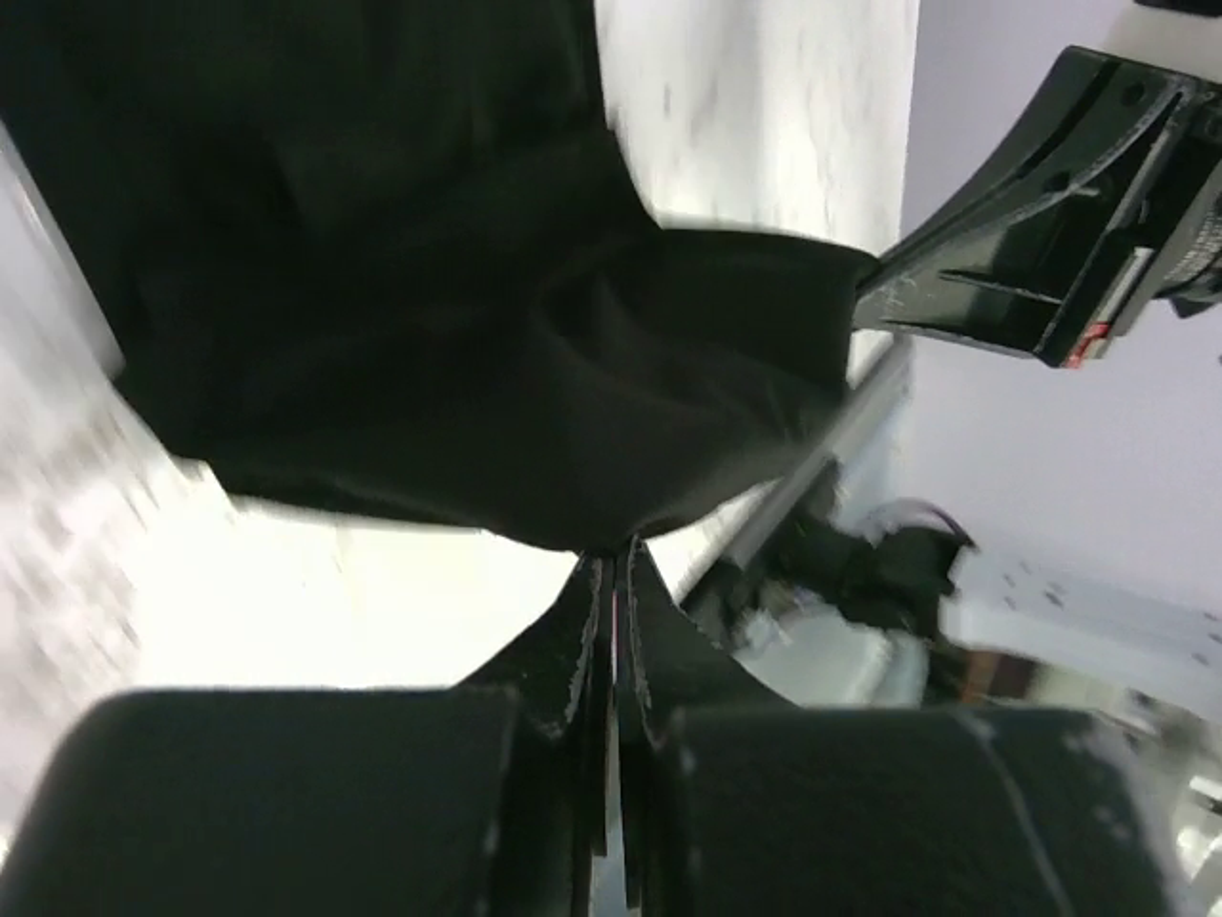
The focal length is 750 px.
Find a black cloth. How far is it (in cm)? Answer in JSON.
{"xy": [392, 291], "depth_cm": 24.7}
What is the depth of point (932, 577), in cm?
55.8
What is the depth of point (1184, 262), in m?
0.275
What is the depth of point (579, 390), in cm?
22.2
